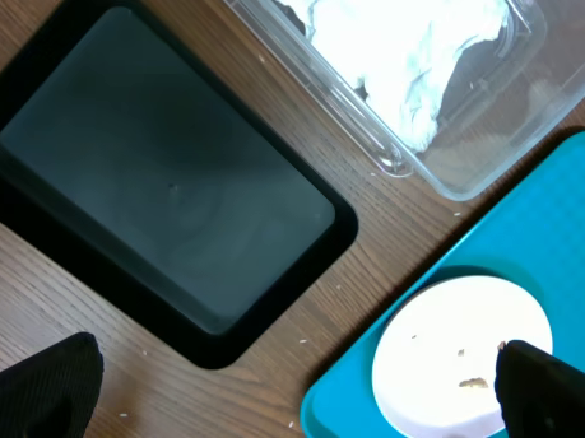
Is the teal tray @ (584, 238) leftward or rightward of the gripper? Right.
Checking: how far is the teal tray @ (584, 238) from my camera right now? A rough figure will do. 16 in.
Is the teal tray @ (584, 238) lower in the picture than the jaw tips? No.
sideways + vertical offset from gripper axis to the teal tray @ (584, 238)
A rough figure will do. 11 in to the right, 5 in down.
